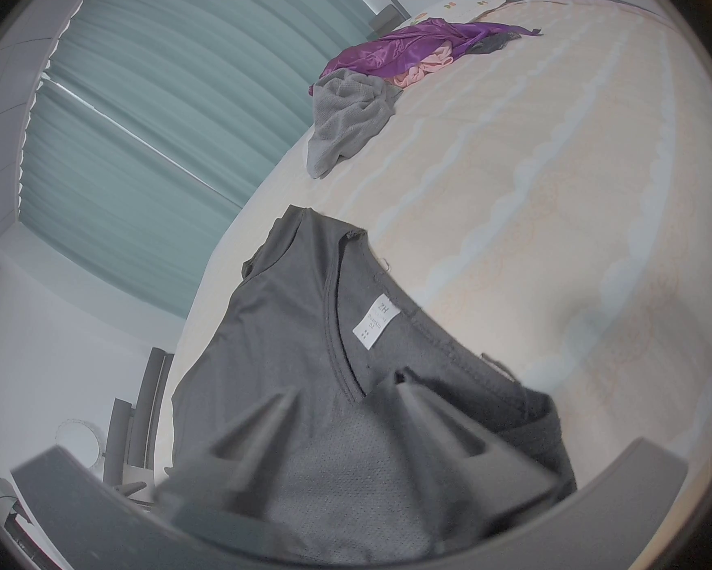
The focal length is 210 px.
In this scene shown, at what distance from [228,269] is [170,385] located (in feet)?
1.788

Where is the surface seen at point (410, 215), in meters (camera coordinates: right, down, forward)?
(0.044, -0.056, 0.162)

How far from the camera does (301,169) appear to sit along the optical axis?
1.625 ft

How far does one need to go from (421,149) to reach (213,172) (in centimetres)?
162.5

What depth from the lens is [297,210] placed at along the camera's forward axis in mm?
291

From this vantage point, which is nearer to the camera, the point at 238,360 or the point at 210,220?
the point at 238,360

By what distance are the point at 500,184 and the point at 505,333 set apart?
0.098 meters

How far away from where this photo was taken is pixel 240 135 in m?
1.099

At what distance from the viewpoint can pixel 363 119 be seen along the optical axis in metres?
0.264

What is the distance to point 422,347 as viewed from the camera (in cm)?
10.9

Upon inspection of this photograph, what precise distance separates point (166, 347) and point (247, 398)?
8.513 ft

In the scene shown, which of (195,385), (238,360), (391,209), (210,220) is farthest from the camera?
(210,220)

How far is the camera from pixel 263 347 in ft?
0.698

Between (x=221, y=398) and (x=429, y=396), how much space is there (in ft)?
0.912

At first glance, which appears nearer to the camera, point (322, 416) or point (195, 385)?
point (322, 416)

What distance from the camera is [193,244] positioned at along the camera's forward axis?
1527mm

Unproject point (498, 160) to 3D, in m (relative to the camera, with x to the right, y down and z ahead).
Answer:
(0.106, -0.090, 0.124)

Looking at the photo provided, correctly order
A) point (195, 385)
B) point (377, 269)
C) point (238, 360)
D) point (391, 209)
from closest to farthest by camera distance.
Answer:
point (377, 269)
point (391, 209)
point (238, 360)
point (195, 385)

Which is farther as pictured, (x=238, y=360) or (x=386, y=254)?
(x=238, y=360)

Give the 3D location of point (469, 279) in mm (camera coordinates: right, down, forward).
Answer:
(64, -3, 111)

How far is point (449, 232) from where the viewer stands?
13.2 centimetres

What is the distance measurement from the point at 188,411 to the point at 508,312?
53.2cm

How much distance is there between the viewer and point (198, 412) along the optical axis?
0.900 feet
